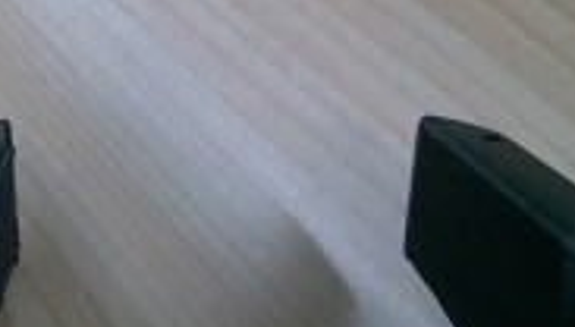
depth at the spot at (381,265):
126 millimeters
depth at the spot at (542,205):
78 millimeters
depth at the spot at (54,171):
111 millimeters
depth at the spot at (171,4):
129 millimeters
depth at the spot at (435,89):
142 millimeters
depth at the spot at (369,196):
129 millimeters
